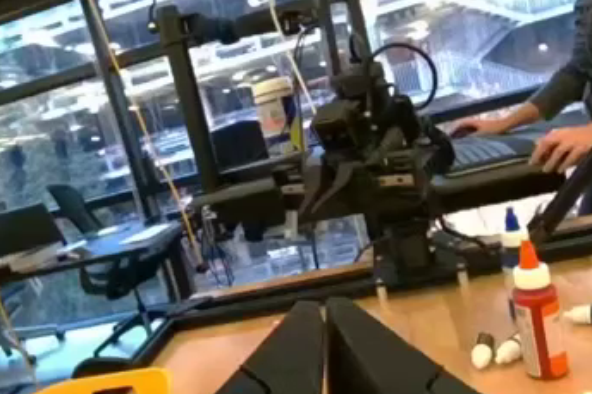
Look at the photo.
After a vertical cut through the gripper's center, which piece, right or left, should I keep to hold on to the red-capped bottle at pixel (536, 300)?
right
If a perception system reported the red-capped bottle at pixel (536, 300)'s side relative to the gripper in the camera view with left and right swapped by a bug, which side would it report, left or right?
left
